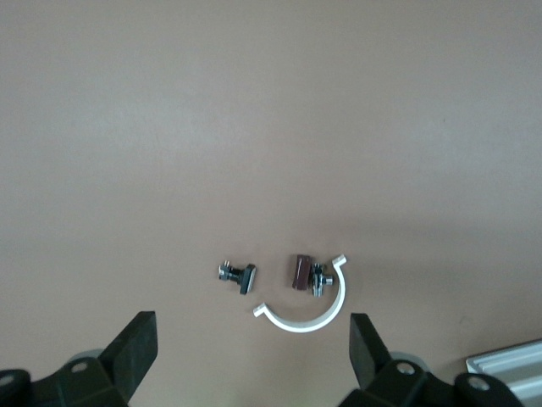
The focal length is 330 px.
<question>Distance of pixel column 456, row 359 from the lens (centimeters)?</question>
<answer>It's roughly 64.5cm from the lens.</answer>
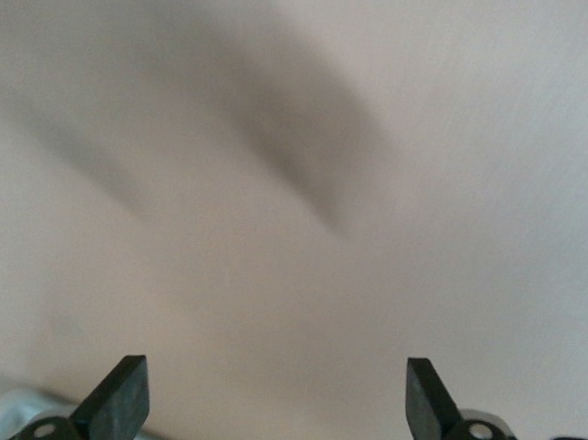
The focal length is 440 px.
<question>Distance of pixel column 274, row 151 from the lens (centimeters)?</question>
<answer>It's roughly 19.2cm from the lens.</answer>
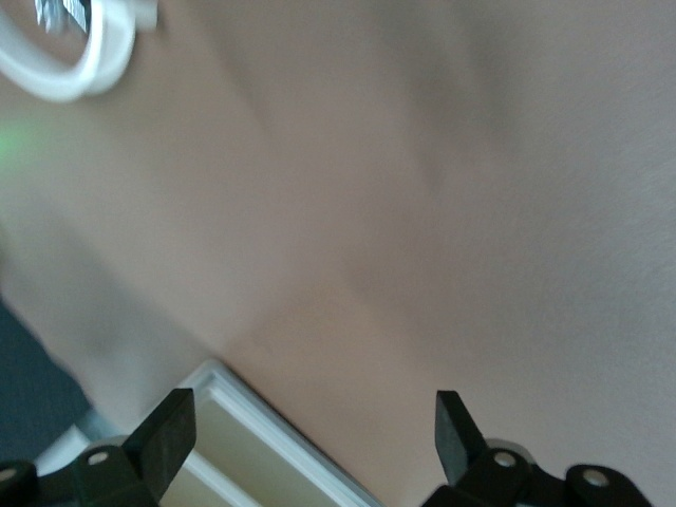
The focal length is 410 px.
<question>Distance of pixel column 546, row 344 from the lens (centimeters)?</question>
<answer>It's roughly 24.9cm from the lens.</answer>
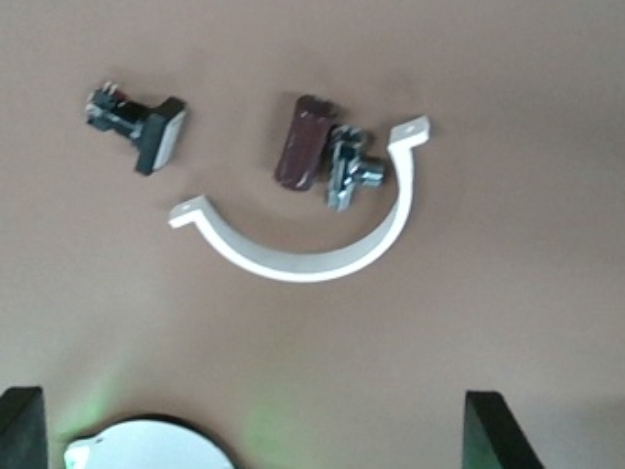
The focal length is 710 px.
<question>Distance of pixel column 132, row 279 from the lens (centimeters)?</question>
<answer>It's roughly 58.6cm from the lens.</answer>
